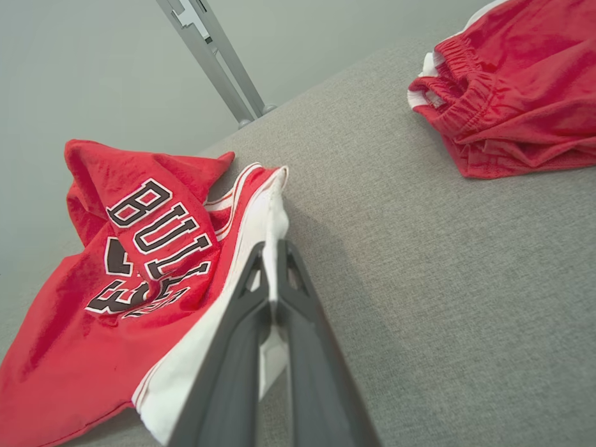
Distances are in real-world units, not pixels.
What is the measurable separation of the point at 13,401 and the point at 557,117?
0.50 metres

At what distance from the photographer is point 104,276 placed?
12.18 inches

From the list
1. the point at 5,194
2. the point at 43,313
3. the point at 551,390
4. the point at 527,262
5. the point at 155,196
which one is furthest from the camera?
the point at 5,194

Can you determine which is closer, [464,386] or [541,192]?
[464,386]

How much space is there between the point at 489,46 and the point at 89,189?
1.209 feet

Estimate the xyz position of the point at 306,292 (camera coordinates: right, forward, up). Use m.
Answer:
(0.002, 0.083, -0.018)

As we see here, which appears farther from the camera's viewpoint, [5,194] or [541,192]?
[5,194]

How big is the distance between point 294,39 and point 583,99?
58.9cm

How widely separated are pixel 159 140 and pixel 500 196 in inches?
28.81

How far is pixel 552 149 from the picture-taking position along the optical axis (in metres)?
0.20

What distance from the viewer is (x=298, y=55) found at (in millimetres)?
680

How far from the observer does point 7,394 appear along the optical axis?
0.28 metres

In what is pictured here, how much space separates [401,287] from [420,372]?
0.161 feet

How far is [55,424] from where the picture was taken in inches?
9.12

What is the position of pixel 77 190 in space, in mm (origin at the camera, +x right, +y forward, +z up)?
(-224, 296, 34)

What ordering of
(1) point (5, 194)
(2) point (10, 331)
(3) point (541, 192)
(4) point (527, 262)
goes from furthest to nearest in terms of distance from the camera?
(1) point (5, 194) > (2) point (10, 331) > (3) point (541, 192) > (4) point (527, 262)

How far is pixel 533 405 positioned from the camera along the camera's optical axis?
152 mm

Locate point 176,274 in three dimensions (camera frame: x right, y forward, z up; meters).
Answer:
(-0.107, 0.268, -0.046)

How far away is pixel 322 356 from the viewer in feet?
0.21

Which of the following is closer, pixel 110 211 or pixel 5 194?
pixel 110 211

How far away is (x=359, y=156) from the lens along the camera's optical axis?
0.946 feet

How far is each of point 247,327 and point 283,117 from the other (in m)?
0.37

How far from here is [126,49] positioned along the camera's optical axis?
0.60m
